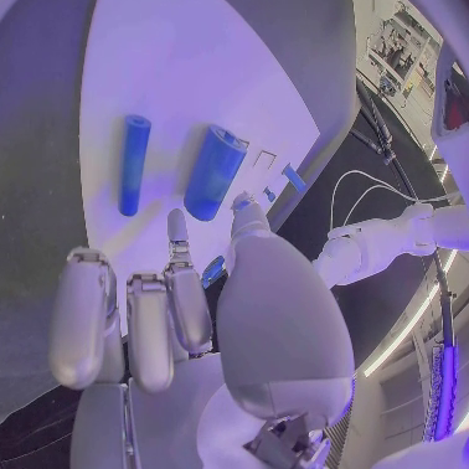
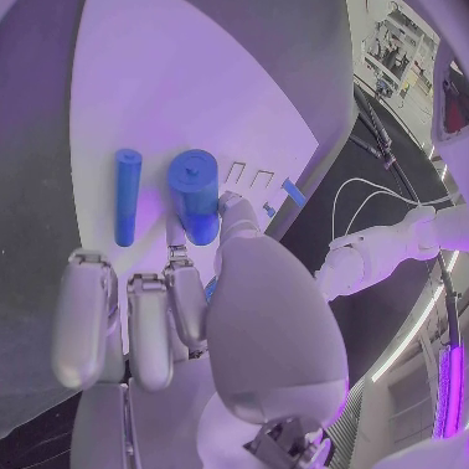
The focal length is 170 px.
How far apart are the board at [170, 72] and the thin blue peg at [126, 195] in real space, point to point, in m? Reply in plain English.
Straight-line distance, the board at [170, 72] to the thin blue peg at [126, 195]: 0.058 m.

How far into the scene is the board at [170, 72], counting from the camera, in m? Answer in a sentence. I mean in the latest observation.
The board at [170, 72] has a depth from the camera of 0.065 m.

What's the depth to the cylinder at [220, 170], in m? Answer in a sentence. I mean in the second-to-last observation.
The estimated depth of the cylinder at [220, 170] from the camera is 0.112 m.

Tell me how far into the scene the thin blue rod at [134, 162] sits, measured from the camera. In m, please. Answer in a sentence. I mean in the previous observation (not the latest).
The thin blue rod at [134, 162] has a depth from the camera of 0.079 m.

